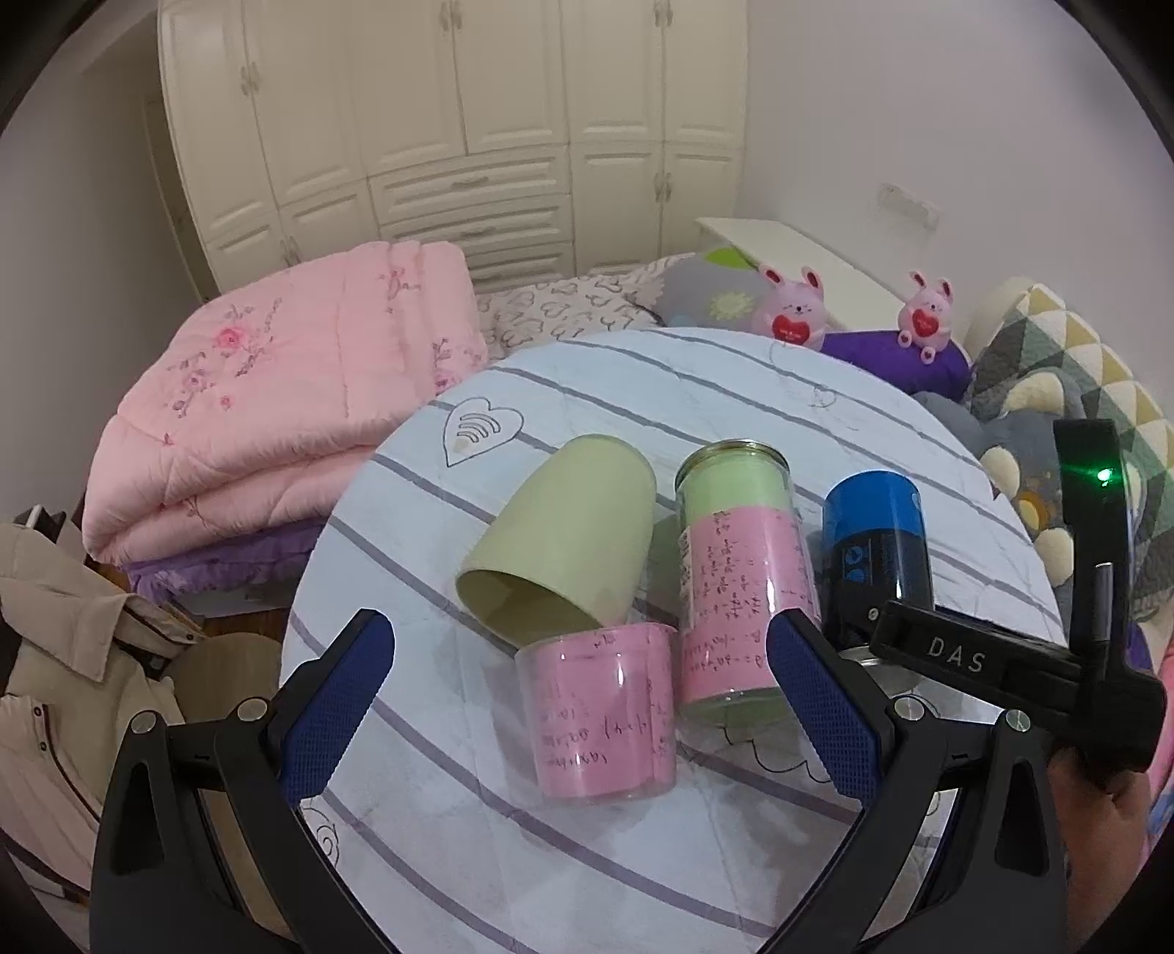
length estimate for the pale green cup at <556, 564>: 12.0 centimetres
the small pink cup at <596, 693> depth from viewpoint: 15.3 centimetres
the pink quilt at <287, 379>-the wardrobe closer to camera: the pink quilt
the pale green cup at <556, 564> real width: 7.0 centimetres
